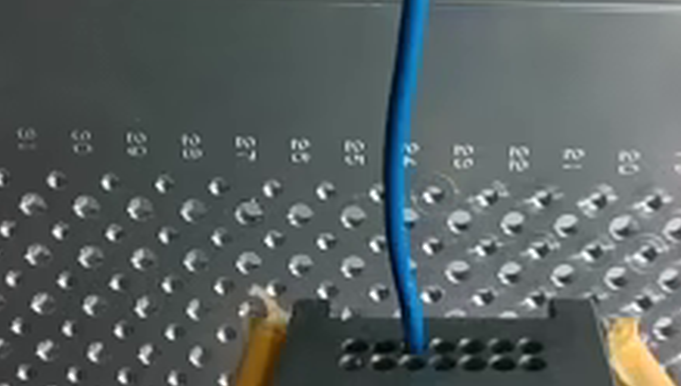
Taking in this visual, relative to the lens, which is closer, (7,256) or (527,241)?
(527,241)

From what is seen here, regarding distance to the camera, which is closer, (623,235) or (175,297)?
(623,235)

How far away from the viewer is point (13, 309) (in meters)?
0.378

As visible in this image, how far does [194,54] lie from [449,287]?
0.416 feet

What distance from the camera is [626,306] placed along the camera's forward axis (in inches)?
13.64

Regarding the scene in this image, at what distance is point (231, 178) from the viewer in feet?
1.155

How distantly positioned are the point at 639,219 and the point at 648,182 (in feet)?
0.048

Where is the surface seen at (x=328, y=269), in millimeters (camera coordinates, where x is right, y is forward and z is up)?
(-5, 358, -29)

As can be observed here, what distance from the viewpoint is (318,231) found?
35.4cm

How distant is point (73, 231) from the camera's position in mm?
366

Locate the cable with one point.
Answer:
[405, 132]

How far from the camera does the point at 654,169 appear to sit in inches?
13.01

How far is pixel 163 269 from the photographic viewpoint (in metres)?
0.366

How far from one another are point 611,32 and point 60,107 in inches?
7.82

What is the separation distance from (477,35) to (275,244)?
0.359ft

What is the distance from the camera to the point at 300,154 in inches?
13.63

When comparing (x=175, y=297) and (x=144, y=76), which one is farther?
(x=175, y=297)

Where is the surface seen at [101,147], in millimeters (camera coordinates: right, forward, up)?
(-87, 355, 16)
